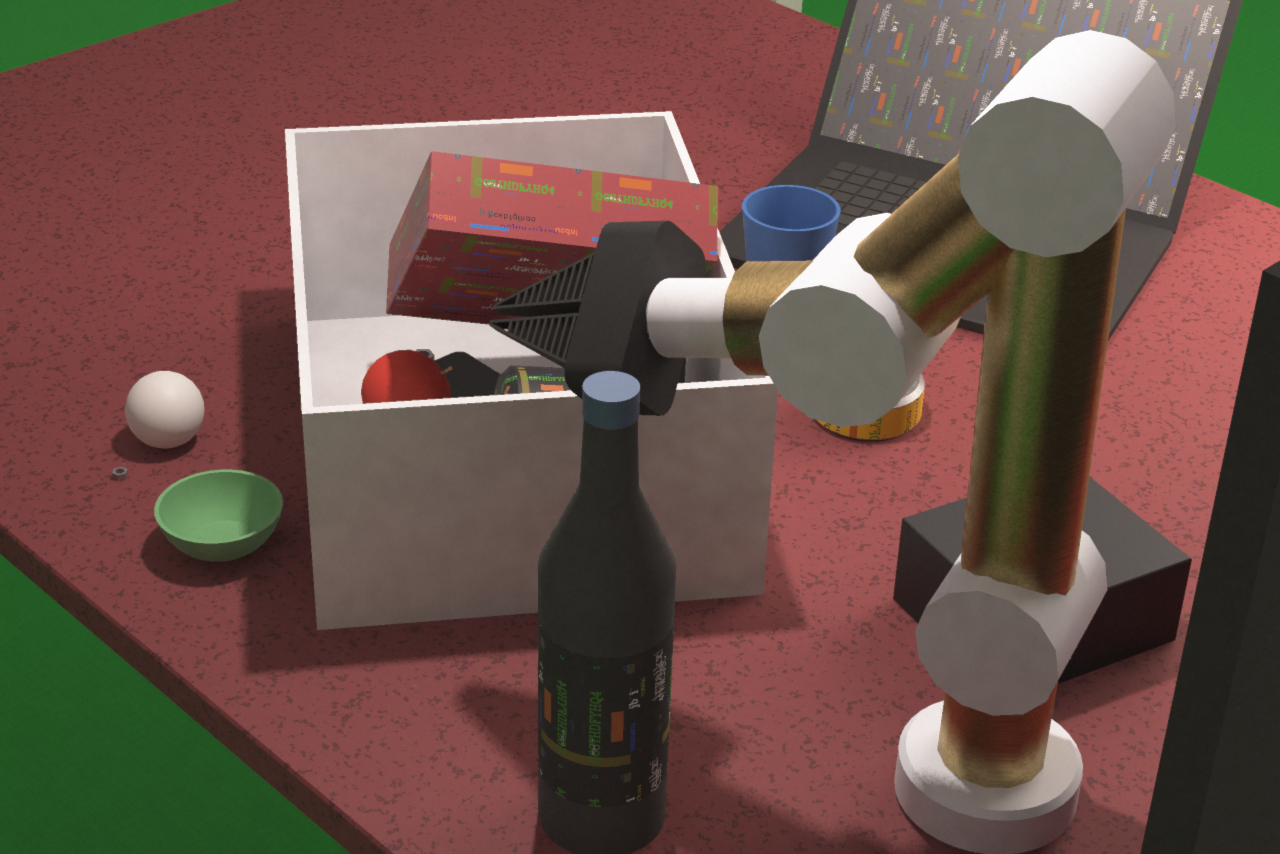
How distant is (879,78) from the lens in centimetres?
201.4

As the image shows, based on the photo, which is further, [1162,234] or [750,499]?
[1162,234]

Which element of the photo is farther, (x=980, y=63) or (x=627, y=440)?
(x=980, y=63)

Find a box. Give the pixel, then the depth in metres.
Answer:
(519,229), 1.474 metres

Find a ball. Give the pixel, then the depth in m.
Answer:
(164, 409), 1.577 m

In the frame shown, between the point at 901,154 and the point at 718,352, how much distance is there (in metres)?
0.836

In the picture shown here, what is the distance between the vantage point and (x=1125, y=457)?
163.7 centimetres

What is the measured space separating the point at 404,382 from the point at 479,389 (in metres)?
0.101

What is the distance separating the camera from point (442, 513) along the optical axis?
1407 millimetres

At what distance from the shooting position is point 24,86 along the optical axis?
2.123 metres

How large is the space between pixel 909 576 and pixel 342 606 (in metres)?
0.375

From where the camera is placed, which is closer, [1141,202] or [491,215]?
[491,215]

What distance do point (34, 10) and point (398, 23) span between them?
7.838ft

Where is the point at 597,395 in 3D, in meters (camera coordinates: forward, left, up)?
(1.133, 0.022, 0.016)

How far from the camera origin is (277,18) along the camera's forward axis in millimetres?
2275

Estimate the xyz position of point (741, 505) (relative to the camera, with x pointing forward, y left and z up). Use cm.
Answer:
(144.2, -6.7, -5.2)

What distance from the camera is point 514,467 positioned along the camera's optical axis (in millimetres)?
1396

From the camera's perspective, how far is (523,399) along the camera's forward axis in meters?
1.369

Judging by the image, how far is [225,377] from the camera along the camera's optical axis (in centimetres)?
169.7
